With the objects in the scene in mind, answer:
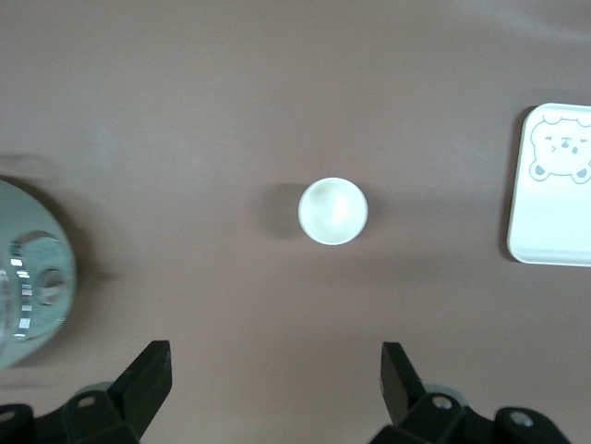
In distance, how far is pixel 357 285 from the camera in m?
0.51

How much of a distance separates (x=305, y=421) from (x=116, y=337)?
30.0 centimetres

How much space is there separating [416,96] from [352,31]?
120mm

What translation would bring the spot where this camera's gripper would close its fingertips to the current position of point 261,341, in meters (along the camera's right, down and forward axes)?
(-0.042, 0.104, 0.349)

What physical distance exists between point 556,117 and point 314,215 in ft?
1.22

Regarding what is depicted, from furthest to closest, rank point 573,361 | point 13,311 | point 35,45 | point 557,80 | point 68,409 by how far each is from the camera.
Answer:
point 573,361
point 557,80
point 35,45
point 13,311
point 68,409

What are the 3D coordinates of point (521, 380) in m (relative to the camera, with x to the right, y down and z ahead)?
(0.340, 0.235, 0.541)

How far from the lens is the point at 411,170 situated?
1.619 feet

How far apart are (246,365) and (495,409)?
38.7 centimetres

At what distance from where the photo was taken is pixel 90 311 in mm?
496

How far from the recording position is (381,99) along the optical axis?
18.86 inches

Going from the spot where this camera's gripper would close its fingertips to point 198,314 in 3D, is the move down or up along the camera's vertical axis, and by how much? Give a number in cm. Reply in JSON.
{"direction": "down", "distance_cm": 6.3}

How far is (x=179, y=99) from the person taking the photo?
1.530 ft

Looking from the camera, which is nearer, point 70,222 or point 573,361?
point 70,222

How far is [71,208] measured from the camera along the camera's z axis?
0.48m

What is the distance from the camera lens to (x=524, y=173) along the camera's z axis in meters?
0.50

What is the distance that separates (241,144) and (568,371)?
23.37 inches

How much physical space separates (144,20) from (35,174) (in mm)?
246

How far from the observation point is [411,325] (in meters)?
0.52

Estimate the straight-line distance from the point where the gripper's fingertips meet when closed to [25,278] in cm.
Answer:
34.8

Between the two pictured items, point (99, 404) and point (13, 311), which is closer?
point (99, 404)

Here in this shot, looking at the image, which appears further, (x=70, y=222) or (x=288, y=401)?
(x=288, y=401)

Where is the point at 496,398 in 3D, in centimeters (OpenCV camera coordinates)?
(30.2, 26.3, 54.2)

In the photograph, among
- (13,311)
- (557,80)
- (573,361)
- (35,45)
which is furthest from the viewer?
(573,361)

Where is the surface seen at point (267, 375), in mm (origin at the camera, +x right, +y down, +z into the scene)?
(-45, 217, 520)

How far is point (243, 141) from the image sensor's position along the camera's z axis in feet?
1.57

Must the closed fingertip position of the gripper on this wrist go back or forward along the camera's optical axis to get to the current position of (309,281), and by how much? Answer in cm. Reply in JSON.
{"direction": "forward", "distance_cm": 34.2}
